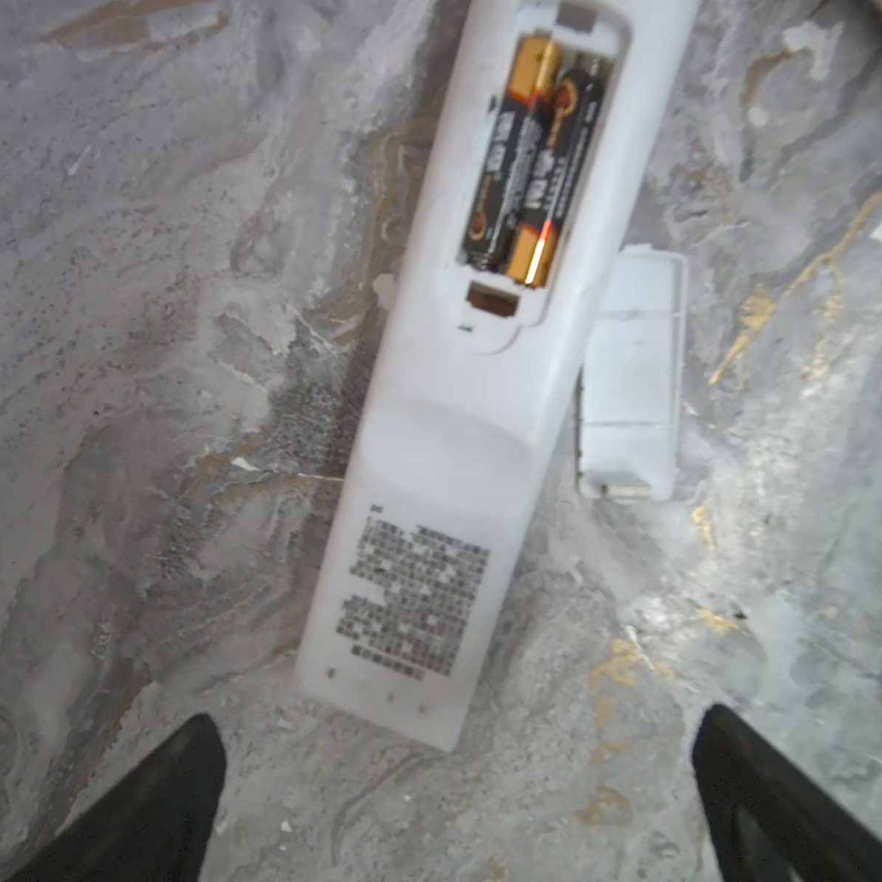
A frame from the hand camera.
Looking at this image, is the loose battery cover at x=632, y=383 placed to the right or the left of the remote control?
right
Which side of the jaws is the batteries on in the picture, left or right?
right
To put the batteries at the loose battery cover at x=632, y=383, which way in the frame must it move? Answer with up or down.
down
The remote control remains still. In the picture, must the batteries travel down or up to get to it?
down
